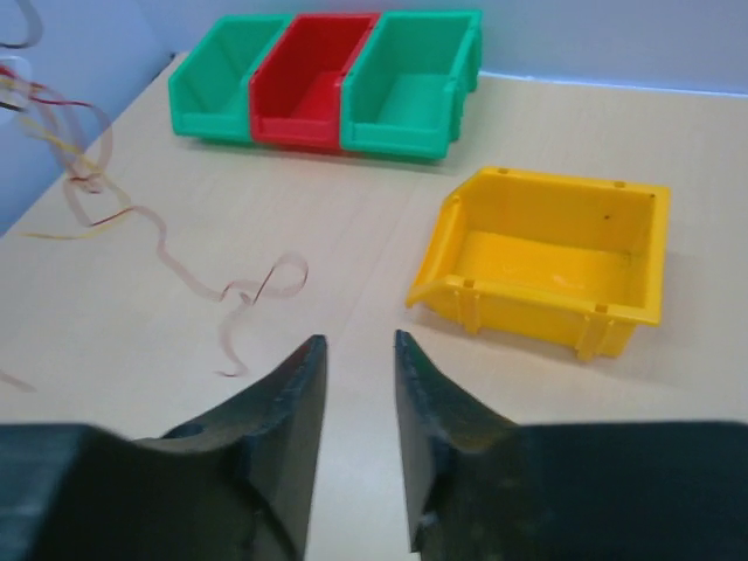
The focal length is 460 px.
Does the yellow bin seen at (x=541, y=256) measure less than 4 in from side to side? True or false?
False.
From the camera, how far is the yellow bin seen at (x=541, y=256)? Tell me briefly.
The distance from the camera to the yellow bin seen at (x=541, y=256) is 41 cm.
